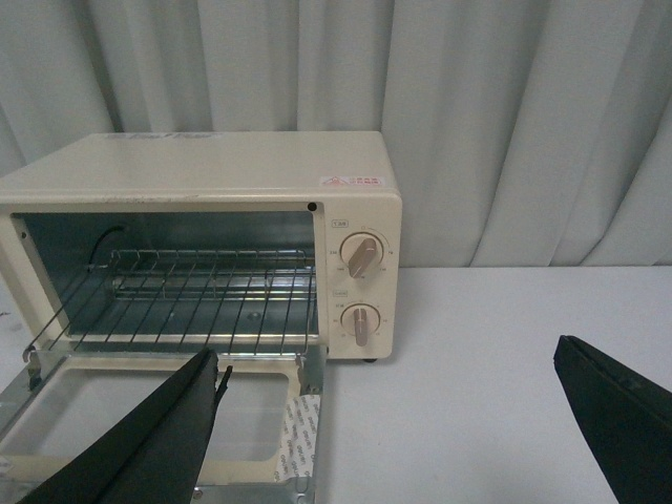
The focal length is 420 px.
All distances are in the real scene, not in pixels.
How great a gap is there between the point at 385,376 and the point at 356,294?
116mm

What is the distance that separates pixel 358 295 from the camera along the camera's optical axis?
0.377 meters

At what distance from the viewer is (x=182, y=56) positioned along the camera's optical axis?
46.8cm

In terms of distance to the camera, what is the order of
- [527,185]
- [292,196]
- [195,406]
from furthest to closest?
[527,185], [292,196], [195,406]

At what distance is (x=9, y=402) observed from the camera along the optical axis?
385mm

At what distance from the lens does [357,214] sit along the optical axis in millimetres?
337

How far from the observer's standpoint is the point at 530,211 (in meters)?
0.545

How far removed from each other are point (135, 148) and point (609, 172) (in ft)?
1.861

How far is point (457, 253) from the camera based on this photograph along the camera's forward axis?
607mm

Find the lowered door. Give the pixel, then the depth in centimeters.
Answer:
(252, 418), 39.3 centimeters

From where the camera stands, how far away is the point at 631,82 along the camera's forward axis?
0.461 meters

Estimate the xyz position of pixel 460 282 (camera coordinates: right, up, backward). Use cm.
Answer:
(17.4, -3.6, -58.6)

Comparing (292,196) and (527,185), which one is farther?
(527,185)

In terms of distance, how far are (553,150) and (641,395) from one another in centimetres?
48.2

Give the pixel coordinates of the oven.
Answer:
(211,179)

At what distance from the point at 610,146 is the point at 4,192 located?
0.634 metres

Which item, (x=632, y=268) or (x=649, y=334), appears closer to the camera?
(x=649, y=334)

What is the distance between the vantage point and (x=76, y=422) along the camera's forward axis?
0.387 m

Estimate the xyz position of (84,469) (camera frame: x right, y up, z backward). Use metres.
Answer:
(-0.039, -0.033, -0.064)
